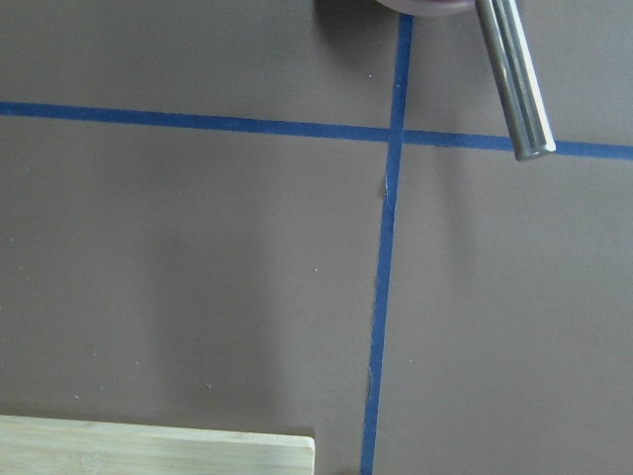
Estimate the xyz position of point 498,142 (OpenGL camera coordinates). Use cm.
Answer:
(13.5, 6.9, -34.1)

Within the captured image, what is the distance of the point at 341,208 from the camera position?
34.7 centimetres

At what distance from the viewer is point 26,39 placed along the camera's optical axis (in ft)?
1.108

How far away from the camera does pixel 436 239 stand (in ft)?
1.143

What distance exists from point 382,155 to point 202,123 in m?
0.137

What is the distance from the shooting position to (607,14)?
0.332 meters

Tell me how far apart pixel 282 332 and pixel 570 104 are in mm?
276

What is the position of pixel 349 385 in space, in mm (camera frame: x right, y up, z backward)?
(25, -118, -360)

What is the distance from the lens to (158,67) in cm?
33.9

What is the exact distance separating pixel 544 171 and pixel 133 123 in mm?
311

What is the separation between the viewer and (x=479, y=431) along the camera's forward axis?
362 mm

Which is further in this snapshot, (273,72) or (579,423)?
(579,423)

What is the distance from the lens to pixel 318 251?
0.350 meters

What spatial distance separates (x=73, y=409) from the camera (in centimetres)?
36.4

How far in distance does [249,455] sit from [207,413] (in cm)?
4.7

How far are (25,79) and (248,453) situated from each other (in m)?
0.330

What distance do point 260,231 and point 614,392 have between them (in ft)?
0.999

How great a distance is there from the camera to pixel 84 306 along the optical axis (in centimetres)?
35.6

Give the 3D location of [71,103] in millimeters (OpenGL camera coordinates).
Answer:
(-184, 99, -342)
